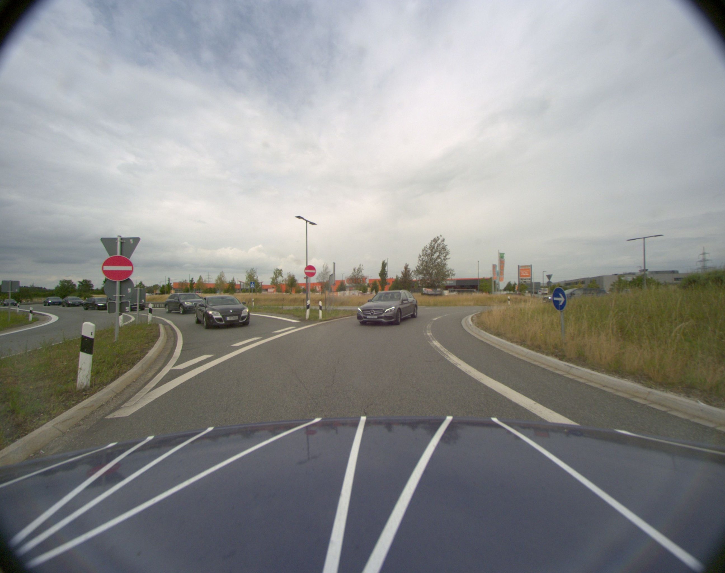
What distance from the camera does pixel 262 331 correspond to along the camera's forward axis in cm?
1069

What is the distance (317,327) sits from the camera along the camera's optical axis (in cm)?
1147

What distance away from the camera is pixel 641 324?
641cm

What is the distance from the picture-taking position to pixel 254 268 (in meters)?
54.2

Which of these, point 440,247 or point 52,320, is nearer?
point 52,320

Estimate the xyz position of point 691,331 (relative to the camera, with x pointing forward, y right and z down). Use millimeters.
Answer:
(5594, 7196, 917)

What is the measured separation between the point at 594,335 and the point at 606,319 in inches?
35.6

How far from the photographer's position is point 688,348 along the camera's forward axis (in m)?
4.52

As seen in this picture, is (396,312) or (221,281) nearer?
(396,312)

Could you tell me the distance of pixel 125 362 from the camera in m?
5.79

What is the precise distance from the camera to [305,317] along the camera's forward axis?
15.4 m

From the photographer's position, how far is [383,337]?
8622 mm

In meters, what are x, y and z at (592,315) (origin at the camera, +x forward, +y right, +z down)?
(8.33, 7.47, 0.85)

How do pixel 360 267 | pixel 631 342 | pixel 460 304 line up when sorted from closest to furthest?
pixel 631 342 → pixel 460 304 → pixel 360 267

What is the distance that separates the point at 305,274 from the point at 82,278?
9418 mm

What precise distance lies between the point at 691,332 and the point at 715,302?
4.04 metres

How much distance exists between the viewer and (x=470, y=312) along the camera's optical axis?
58.4 ft

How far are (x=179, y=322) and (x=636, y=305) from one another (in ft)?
66.1

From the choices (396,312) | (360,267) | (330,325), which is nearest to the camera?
(396,312)

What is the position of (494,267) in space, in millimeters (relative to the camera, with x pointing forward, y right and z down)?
(71171, 36529, -6195)

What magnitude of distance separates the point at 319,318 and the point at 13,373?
1049 cm

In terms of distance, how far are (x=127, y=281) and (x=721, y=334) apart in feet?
47.6

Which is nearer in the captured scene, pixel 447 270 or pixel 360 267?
pixel 447 270
